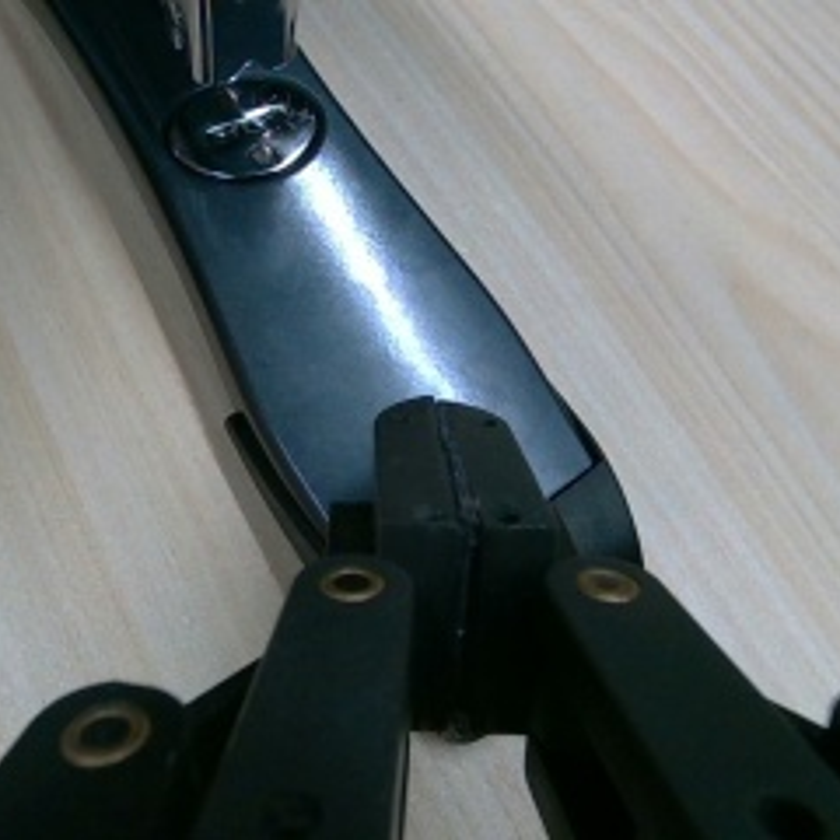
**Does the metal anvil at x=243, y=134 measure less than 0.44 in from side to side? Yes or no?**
No

